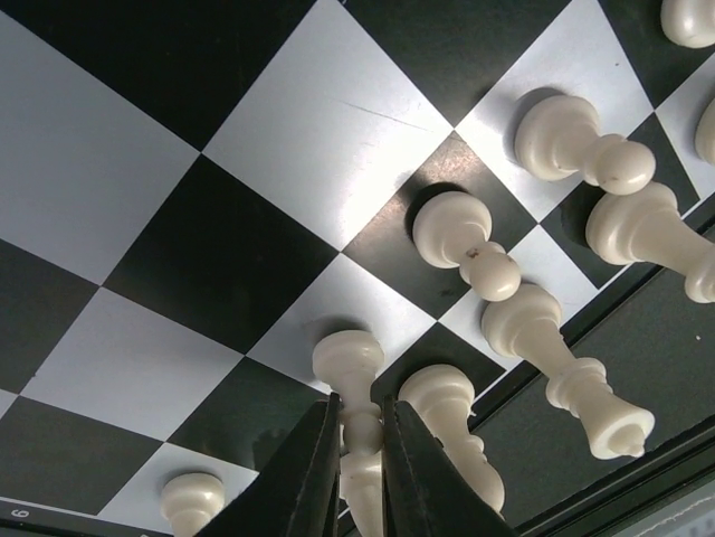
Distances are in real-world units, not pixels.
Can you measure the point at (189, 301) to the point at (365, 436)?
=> Looks like 43 mm.
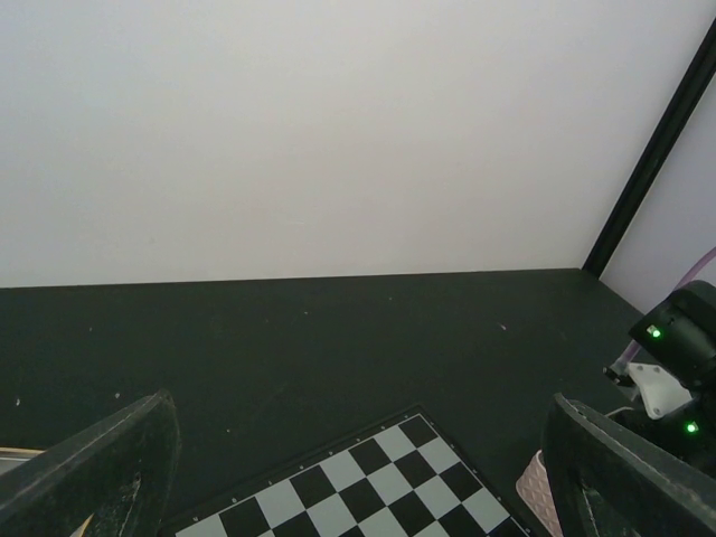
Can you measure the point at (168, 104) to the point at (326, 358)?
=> Looks like 357 mm.
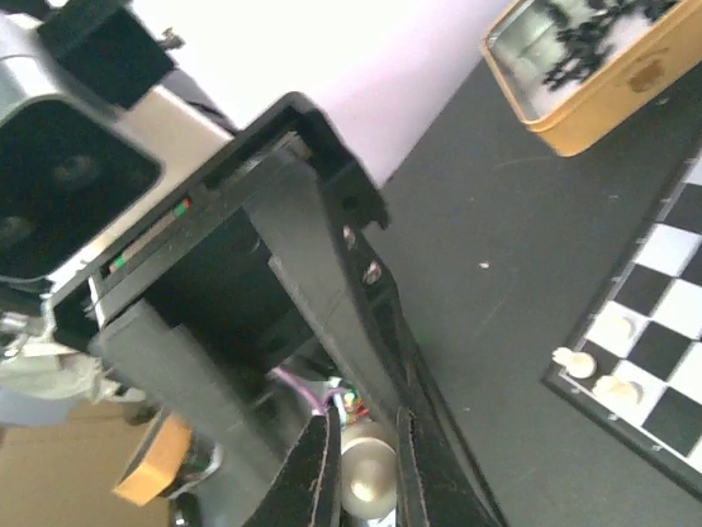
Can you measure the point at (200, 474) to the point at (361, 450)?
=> Looks like 748 mm.
